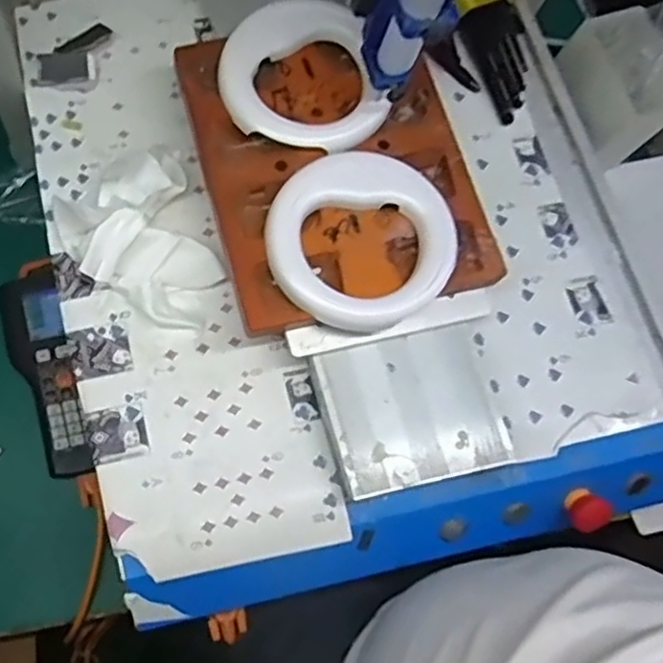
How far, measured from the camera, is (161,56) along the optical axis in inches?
23.65

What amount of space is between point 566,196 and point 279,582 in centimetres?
39.5

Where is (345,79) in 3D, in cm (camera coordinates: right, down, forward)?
(0.7, -19.8, 56.0)

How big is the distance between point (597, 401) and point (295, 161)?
29.5cm

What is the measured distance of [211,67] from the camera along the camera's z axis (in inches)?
21.52

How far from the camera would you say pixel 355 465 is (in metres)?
0.501

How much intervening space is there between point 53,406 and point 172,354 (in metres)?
0.187

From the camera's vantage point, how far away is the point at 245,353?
53.7 centimetres

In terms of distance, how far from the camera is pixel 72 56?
1.880ft

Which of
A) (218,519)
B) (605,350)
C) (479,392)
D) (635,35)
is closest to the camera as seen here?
(218,519)

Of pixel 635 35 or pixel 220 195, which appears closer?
pixel 220 195

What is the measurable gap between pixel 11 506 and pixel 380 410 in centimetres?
38.0

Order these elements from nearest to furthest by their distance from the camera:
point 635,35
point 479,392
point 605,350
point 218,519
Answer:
1. point 218,519
2. point 479,392
3. point 605,350
4. point 635,35

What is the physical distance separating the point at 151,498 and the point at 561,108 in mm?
487

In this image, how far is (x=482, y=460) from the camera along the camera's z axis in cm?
52.1

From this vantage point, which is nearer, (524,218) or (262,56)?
(262,56)

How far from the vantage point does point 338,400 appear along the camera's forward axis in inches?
20.15

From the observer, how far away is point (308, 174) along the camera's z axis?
511 mm

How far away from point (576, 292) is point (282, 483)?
28.3cm

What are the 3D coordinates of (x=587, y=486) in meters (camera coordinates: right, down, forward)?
(0.186, 0.118, 0.577)

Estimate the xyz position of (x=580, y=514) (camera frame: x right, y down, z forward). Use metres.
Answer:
(0.179, 0.138, 0.571)

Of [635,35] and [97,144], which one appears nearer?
[97,144]

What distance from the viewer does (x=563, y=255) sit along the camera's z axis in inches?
24.29
